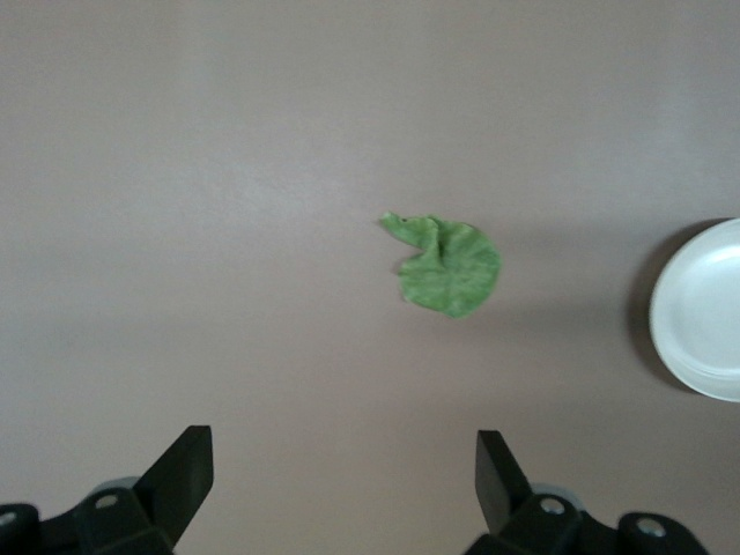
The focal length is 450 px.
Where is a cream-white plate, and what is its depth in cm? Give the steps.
Location: (702, 310)
Edge pixels: (694, 237), (694, 390)
Apparent size = 390 - 237 = 153 px
Actual size ~ 16.6 cm
Distance = focal length * actual size / apparent size = 450 * 16.6 / 153 = 48.8 cm
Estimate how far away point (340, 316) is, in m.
0.524
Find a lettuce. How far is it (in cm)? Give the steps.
Location: (445, 264)
Edge pixels: (419, 304), (448, 221)
Apparent size = sqrt((448 - 419)**2 + (304 - 221)**2) = 88 px
Actual size ~ 9.9 cm
Distance = focal length * actual size / apparent size = 450 * 9.9 / 88 = 50.6 cm
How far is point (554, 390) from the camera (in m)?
0.516
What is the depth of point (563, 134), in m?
0.476
